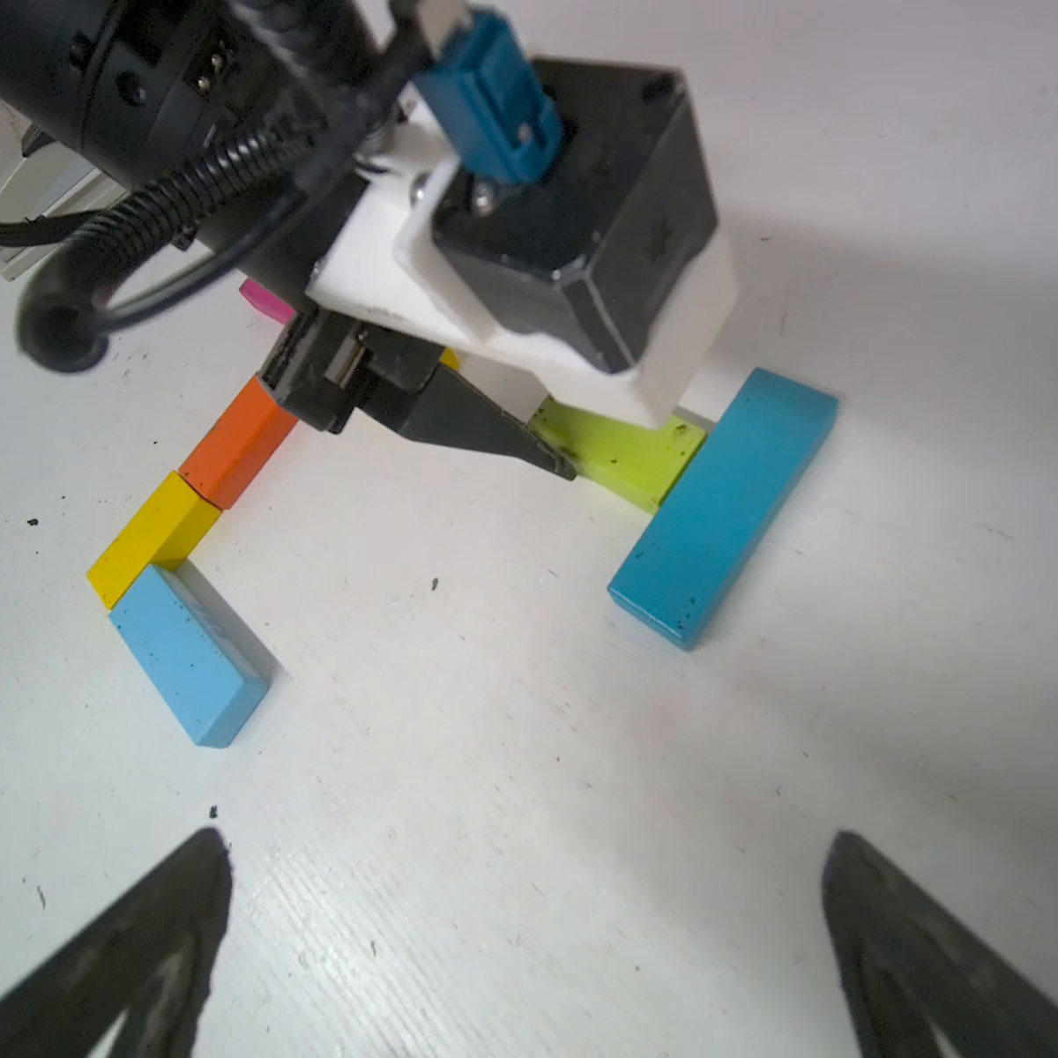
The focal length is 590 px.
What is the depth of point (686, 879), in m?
0.165
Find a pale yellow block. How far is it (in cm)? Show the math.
Pixel: (175, 519)
Endpoints: (126, 526), (175, 568)
Apparent span = √((175 − 126)² + (568 − 526)²) = 65 px
Real span ≈ 3.1 cm
Distance from the camera = focal length × real span / apparent span = 590 × 3.1 / 65 = 28.1 cm
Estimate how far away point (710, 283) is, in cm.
10.2
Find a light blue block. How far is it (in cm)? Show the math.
Pixel: (674, 578)
Endpoints: (646, 623), (798, 384)
Apparent span = √((798 − 646)² + (623 − 384)²) = 283 px
Real span ≈ 9.0 cm
Distance from the camera = focal length × real span / apparent span = 590 × 9.0 / 283 = 18.8 cm
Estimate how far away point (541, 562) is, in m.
0.218
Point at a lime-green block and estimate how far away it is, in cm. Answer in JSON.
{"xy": [633, 460], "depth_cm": 20.7}
